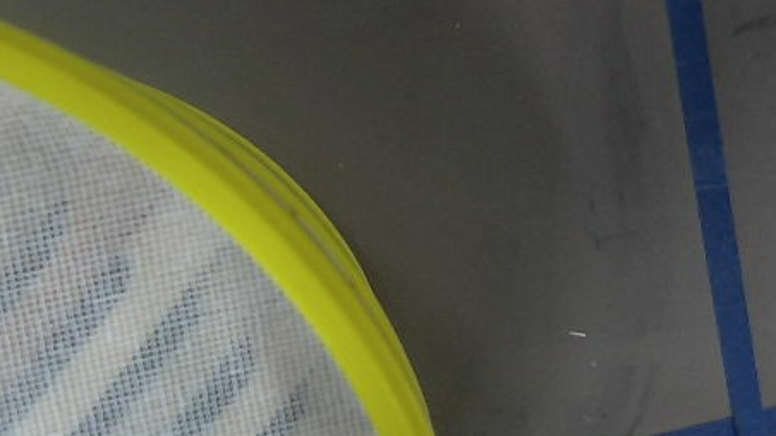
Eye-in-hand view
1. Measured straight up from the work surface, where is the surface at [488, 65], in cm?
0.0
